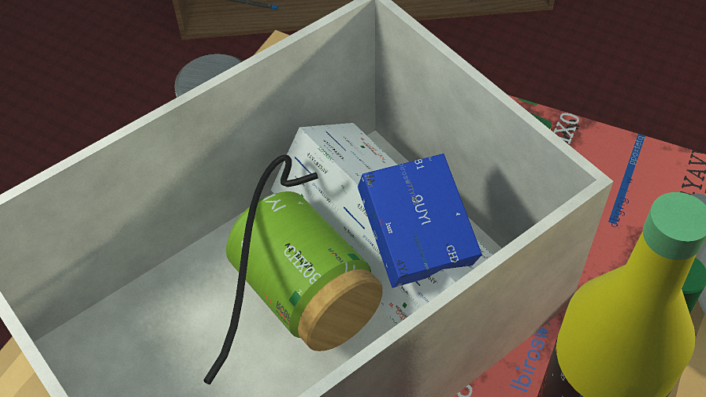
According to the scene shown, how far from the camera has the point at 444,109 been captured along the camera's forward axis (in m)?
0.752

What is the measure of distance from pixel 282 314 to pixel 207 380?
4.50 inches

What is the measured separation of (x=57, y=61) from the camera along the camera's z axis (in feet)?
6.084

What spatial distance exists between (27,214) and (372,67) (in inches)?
12.67

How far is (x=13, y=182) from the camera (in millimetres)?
1672

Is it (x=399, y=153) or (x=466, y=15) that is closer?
(x=399, y=153)

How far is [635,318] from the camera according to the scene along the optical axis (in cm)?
50.2

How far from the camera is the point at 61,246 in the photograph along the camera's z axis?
699 millimetres

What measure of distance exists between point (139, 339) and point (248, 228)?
151 mm

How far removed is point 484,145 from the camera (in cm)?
73.1

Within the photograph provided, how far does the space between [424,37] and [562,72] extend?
3.780 ft

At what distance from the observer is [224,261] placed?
2.615ft

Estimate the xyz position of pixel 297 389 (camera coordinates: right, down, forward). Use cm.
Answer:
(-4.4, 15.2, 72.4)

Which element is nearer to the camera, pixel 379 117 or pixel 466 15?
pixel 379 117

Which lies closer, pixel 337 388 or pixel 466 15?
pixel 337 388

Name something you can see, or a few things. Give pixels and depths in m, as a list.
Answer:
- bottle (633,314): 0.501 m
- jar (306,271): 0.675 m
- box (418,220): 0.676 m

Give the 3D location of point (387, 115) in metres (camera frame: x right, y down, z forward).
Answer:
(0.032, -0.077, 0.844)

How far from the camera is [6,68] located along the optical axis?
184.7cm
